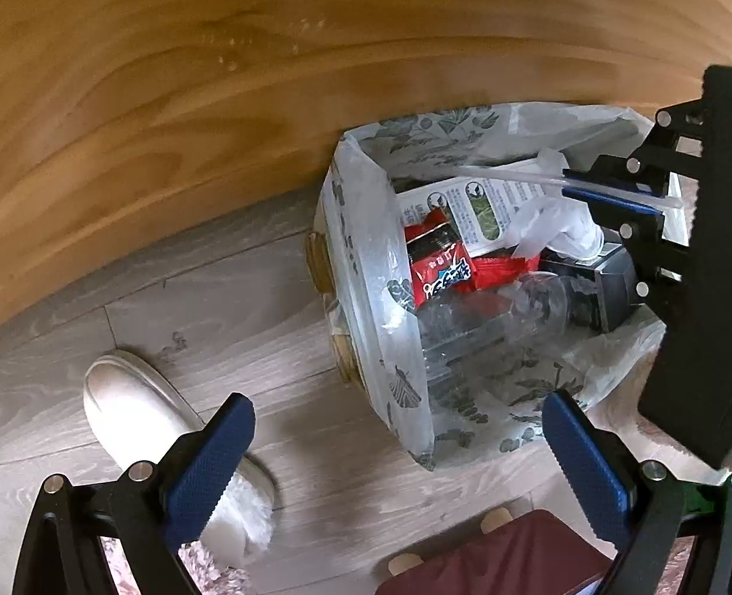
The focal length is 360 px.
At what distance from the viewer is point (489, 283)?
0.270 metres

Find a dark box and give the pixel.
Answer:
[605, 282]

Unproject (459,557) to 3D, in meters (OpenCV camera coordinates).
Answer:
(0.098, 0.293, 0.318)

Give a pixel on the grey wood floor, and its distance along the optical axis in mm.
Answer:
(108, 323), 319 mm

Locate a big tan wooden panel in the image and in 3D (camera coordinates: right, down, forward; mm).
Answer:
[226,76], at (-43, -65, 88)

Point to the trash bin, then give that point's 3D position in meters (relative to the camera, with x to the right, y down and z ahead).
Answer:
(378,276), at (0.006, -0.010, 0.177)

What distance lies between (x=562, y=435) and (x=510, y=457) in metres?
0.393

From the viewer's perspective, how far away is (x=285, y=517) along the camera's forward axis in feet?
1.200

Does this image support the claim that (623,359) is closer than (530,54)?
No

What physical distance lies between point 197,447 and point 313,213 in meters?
0.302

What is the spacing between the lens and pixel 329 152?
0.201 meters

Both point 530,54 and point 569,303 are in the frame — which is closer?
point 530,54

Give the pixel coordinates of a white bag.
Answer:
[401,405]

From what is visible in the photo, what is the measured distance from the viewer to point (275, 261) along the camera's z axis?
352 millimetres

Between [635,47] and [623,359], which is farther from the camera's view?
[623,359]

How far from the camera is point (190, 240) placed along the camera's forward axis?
0.334 metres

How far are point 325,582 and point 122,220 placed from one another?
490 mm

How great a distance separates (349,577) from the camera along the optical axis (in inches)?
15.23

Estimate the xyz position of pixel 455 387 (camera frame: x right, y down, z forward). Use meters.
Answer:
(0.070, 0.072, 0.273)

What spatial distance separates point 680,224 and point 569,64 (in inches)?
7.14

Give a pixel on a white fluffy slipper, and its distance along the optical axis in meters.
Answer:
(167, 428), 0.277 meters

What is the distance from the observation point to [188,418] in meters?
0.317

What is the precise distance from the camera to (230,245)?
342mm
